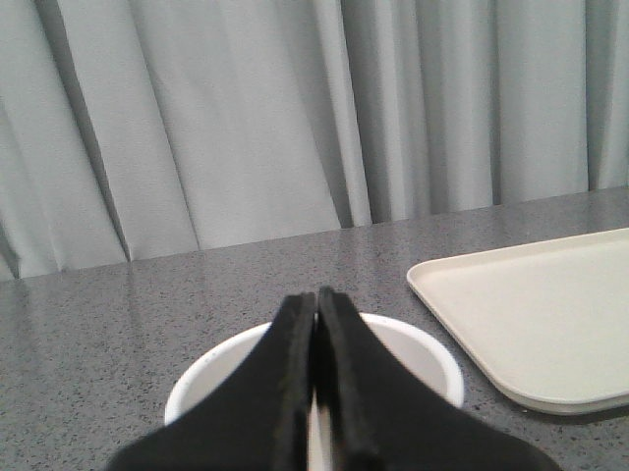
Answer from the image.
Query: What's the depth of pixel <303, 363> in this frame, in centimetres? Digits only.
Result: 8.7
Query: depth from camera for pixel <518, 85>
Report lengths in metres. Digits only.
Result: 0.666
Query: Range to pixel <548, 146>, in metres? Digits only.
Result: 0.671
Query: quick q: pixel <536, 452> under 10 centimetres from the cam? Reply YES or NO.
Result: YES
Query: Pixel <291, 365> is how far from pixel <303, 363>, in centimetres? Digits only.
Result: 0.5
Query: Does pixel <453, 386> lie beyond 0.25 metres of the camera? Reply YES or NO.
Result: NO
